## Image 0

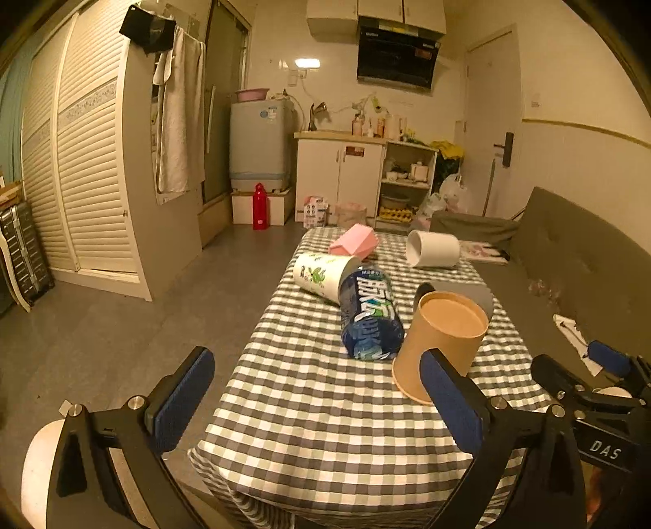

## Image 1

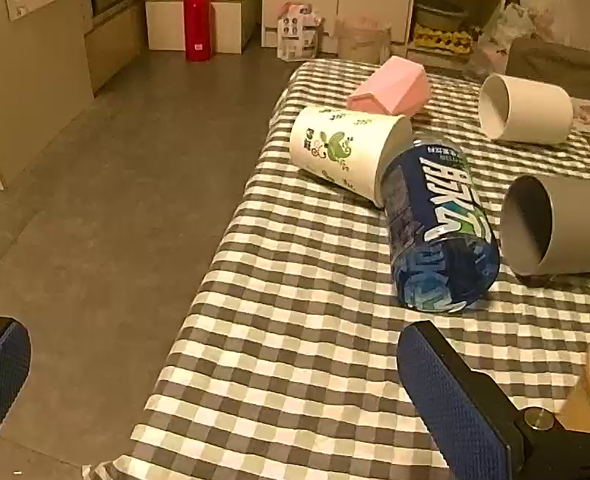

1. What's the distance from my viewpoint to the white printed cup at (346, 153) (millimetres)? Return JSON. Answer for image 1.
{"estimate_mm": 317}
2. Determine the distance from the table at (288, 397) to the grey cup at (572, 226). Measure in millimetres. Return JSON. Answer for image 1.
{"estimate_mm": 210}
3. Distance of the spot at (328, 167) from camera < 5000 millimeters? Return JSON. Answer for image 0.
{"estimate": true}
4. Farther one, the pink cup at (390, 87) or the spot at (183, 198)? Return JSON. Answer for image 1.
{"estimate": "spot at (183, 198)"}
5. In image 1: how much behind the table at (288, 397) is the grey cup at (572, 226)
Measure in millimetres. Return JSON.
{"estimate_mm": 38}
